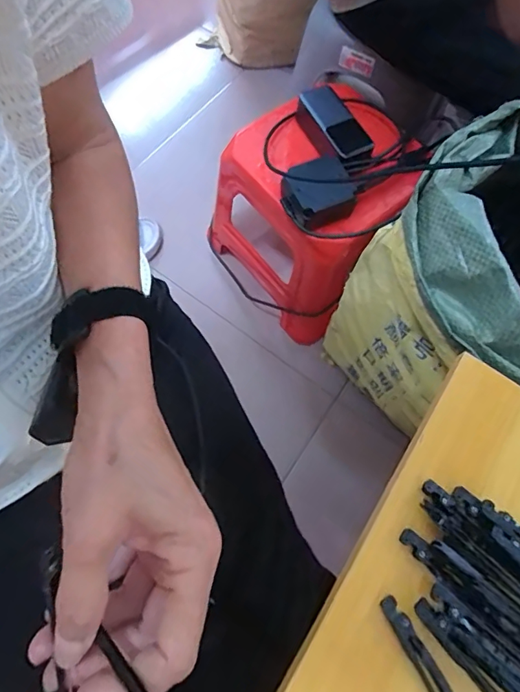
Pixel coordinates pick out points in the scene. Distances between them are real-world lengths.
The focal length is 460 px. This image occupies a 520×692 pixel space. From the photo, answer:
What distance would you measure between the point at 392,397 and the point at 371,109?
0.429 meters

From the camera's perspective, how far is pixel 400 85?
0.688 metres

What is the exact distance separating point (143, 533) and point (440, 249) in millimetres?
351

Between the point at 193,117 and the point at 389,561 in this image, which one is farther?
the point at 193,117

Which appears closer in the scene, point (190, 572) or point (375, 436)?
point (190, 572)

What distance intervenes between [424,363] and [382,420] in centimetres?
24.1

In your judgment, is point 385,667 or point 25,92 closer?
point 25,92

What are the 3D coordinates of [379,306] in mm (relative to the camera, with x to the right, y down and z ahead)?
(156, -56, 593)

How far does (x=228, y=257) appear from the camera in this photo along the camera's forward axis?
0.854 meters

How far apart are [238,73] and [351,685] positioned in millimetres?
1114

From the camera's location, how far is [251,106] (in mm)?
1000

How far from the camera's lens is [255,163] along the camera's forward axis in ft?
2.035

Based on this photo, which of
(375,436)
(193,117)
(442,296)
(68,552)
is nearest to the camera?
(68,552)

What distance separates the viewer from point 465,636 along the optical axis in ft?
0.827

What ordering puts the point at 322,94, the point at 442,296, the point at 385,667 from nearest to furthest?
the point at 385,667, the point at 442,296, the point at 322,94

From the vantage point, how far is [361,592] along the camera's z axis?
0.878 ft

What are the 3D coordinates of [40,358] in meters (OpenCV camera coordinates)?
(-0.143, 0.005, 0.312)

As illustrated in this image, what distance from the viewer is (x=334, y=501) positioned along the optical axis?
86.9 centimetres

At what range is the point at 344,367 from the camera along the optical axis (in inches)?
30.07

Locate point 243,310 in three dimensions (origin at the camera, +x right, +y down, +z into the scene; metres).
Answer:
(-0.029, -0.072, 0.845)

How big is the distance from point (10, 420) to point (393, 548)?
0.787 ft

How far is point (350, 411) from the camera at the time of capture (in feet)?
2.645

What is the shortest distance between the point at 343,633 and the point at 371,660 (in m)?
0.017
